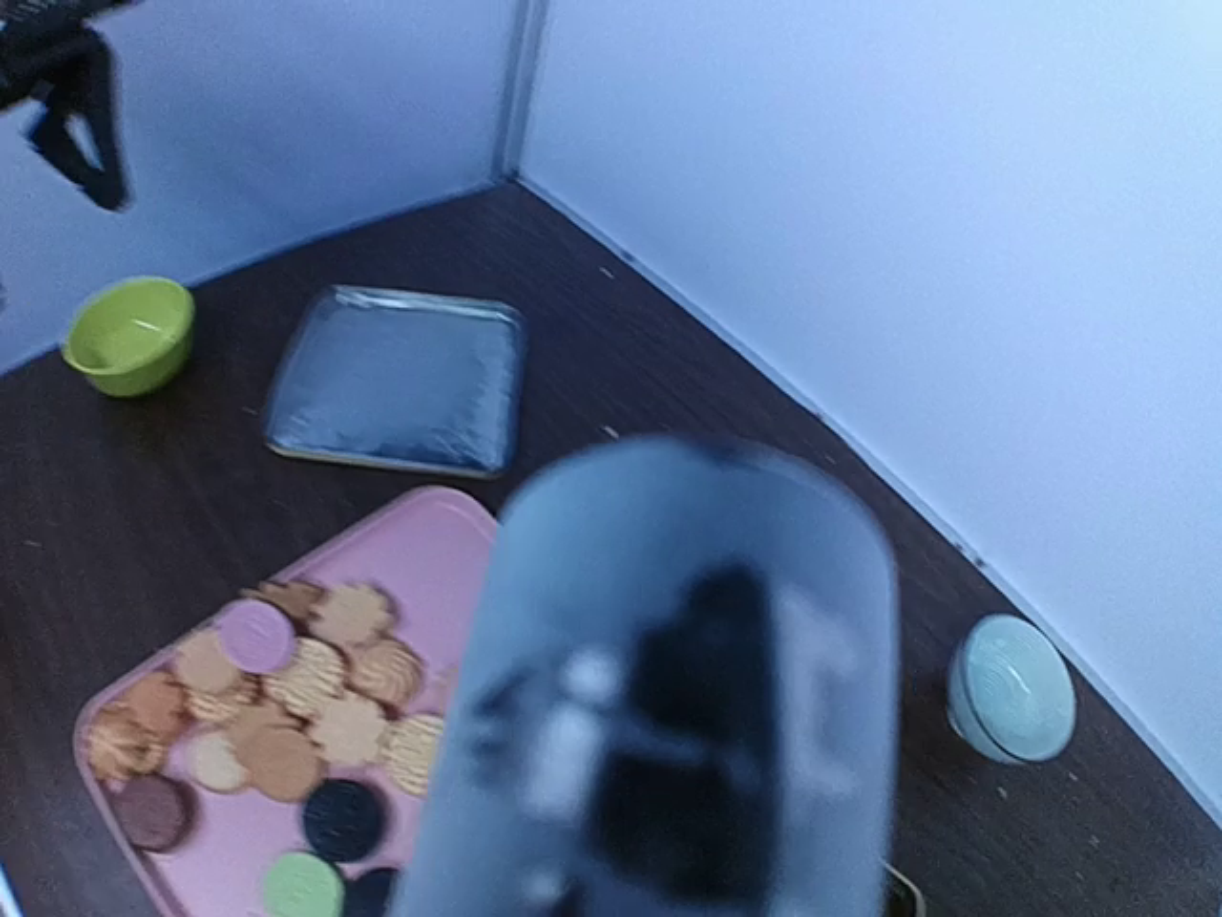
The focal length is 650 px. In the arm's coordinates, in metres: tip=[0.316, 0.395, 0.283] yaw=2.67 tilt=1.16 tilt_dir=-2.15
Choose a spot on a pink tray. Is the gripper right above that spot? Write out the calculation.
Pink tray: at (422, 549)
Going straight down, the gripper lands at: (515, 890)
Gap right in the image ≈ -0.073 m
Gap up in the image ≈ 0.203 m
Image right, in the arm's axes = (cos(yaw), sin(yaw)) = (cos(2.67), sin(2.67)) = (-0.891, 0.454)
Image up, in the arm's axes = (-sin(yaw), cos(yaw)) = (-0.454, -0.891)
Move = gap right * image right + gap up * image up = -0.073 * (-0.891, 0.454) + 0.203 * (-0.454, -0.891) = (-0.027, -0.214) m
New position = tip + move = (0.316, 0.395) + (-0.027, -0.214) = (0.289, 0.181) m
Length of the move = sqrt((-0.027)^2 + (-0.214)^2) = 0.216 m
Lined up (within 0.02 m)? 0.216 >= 0.02, so no
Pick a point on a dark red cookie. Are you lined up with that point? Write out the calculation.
Dark red cookie: at (149, 807)
Going straight down, the gripper lands at: (515, 890)
Gap right in the image ≈ -0.199 m
Gap up in the image ≈ 0.005 m
Image right, in the arm's axes = (cos(yaw), sin(yaw)) = (cos(2.67), sin(2.67)) = (-0.891, 0.454)
Image up, in the arm's axes = (-sin(yaw), cos(yaw)) = (-0.454, -0.891)
Move = gap right * image right + gap up * image up = -0.199 * (-0.891, 0.454) + 0.005 * (-0.454, -0.891) = (0.175, -0.095) m
New position = tip + move = (0.316, 0.395) + (0.175, -0.095) = (0.491, 0.300) m
Length of the move = sqrt(0.175^2 + (-0.095)^2) = 0.199 m
Lined up (within 0.02 m)? 0.199 >= 0.02, so no
